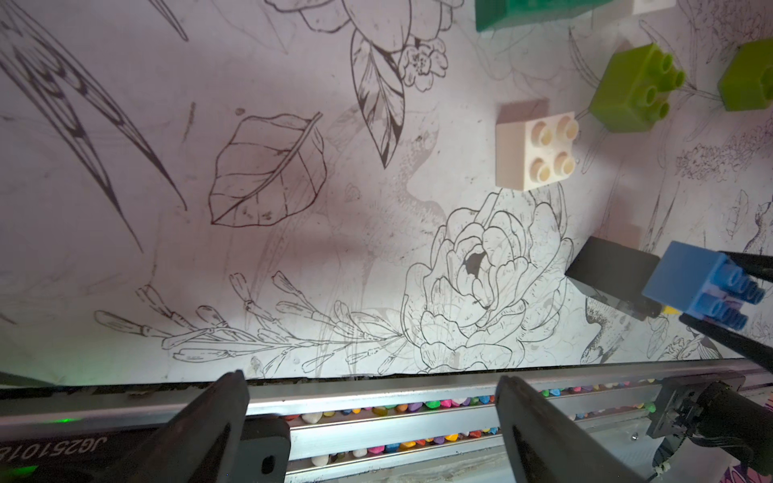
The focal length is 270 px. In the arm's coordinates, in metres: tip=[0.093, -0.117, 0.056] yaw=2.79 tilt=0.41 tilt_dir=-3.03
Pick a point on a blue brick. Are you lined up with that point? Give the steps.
Blue brick: at (696, 282)
Going straight down, the gripper lands at: (339, 312)
Offset right in the image ≈ 0.169 m
Offset up in the image ≈ 0.015 m
Image right, in the arm's axes = (cos(yaw), sin(yaw)) = (cos(2.79), sin(2.79)) = (-0.939, 0.344)
Image up, in the arm's axes = (-sin(yaw), cos(yaw)) = (-0.344, -0.939)
Move = offset right * image right + offset up * image up = 0.169 * (-0.939, 0.344) + 0.015 * (-0.344, -0.939) = (-0.164, 0.044) m
New position = tip + move = (0.093, -0.117) + (-0.164, 0.044) = (-0.071, -0.073) m
Length of the move = sqrt((-0.164)^2 + 0.044^2) = 0.170 m
Lined up (within 0.02 m)? 0.170 >= 0.02, so no
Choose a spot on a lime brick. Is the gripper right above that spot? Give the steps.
Lime brick: at (629, 104)
Going straight down, the gripper lands at: (339, 312)
Offset right in the image ≈ 0.158 m
Offset up in the image ≈ 0.097 m
Image right, in the arm's axes = (cos(yaw), sin(yaw)) = (cos(2.79), sin(2.79)) = (-0.939, 0.344)
Image up, in the arm's axes = (-sin(yaw), cos(yaw)) = (-0.344, -0.939)
Move = offset right * image right + offset up * image up = 0.158 * (-0.939, 0.344) + 0.097 * (-0.344, -0.939) = (-0.182, -0.037) m
New position = tip + move = (0.093, -0.117) + (-0.182, -0.037) = (-0.089, -0.154) m
Length of the move = sqrt((-0.182)^2 + (-0.037)^2) = 0.186 m
Lined up (within 0.02 m)? 0.186 >= 0.02, so no
